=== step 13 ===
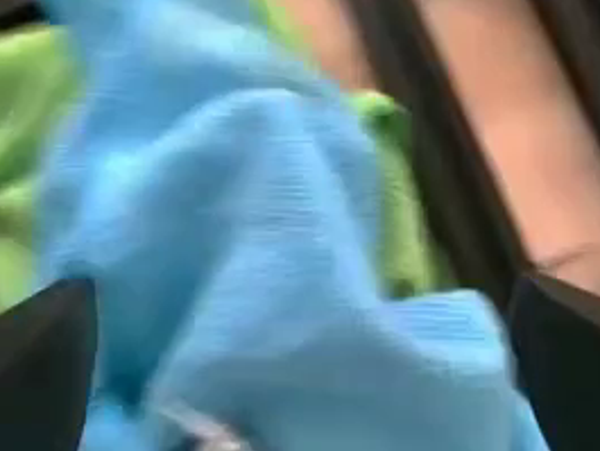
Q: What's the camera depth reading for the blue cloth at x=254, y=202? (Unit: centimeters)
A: ~17.1 centimetres
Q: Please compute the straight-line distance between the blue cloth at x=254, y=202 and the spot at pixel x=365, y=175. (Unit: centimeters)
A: ~3.2 centimetres
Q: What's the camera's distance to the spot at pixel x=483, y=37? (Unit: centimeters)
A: ~23.3 centimetres
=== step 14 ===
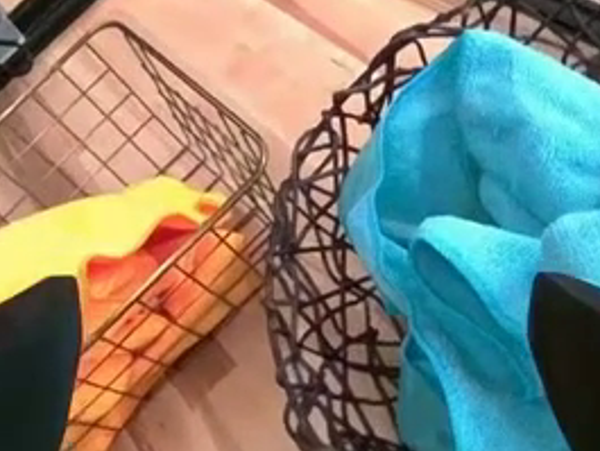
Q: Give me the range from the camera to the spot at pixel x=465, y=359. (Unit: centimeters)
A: ~32.5 centimetres
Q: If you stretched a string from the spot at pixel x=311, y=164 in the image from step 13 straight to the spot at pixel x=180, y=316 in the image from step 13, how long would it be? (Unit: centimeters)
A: ~5.1 centimetres
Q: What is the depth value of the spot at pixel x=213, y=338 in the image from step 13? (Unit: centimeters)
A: ~16.7 centimetres
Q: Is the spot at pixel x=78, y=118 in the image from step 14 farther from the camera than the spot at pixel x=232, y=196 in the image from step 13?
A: Yes
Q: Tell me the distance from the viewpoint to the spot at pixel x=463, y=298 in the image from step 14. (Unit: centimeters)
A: ~31.3 centimetres
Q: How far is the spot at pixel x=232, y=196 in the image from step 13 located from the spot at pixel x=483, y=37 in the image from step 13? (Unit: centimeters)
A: ~10.8 centimetres
